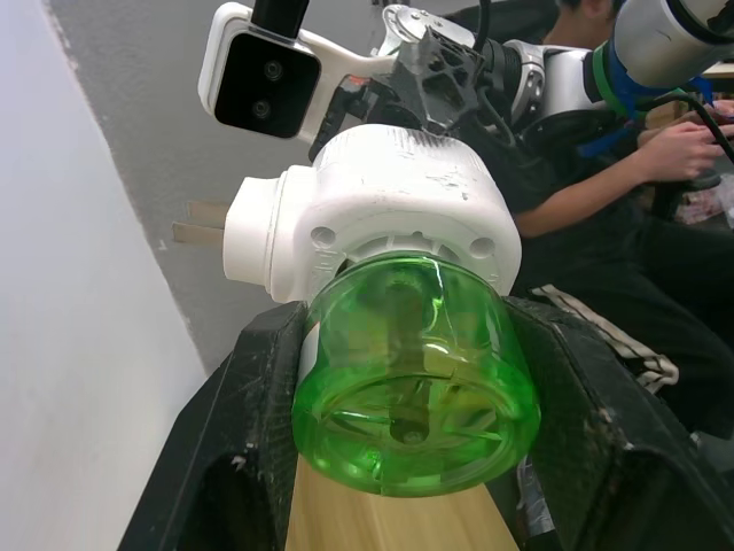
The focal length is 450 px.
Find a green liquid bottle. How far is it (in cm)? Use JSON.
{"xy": [416, 404], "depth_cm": 7.4}
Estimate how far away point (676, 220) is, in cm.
102.3
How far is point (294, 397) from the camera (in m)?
0.076
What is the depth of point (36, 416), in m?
0.372
